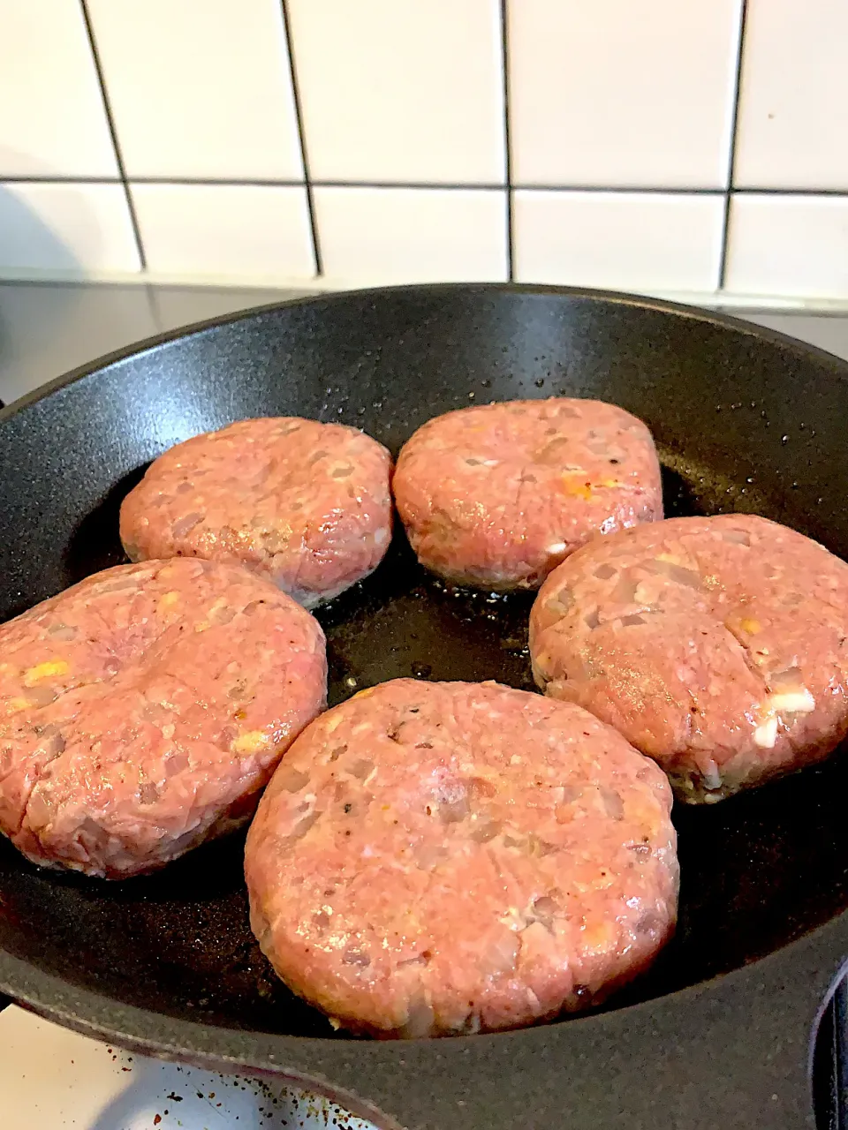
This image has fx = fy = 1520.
Width-wise, the raw hamburger patty at 459,859 comes in at 0.093 m.
The distance from the camera to the raw hamburger patty at 459,859 is 0.328 m.
